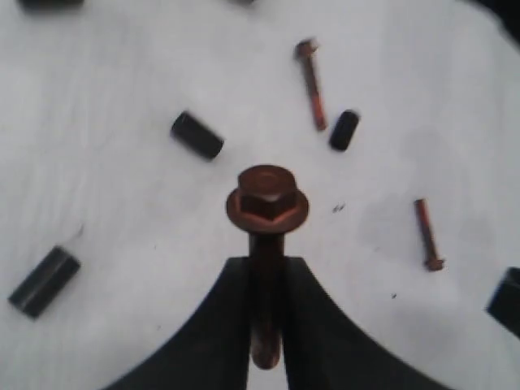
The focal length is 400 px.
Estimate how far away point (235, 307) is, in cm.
8.7
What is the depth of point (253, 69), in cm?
28.3
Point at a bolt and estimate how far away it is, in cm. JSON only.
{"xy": [304, 52], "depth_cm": 29.9}
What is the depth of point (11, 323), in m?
0.200
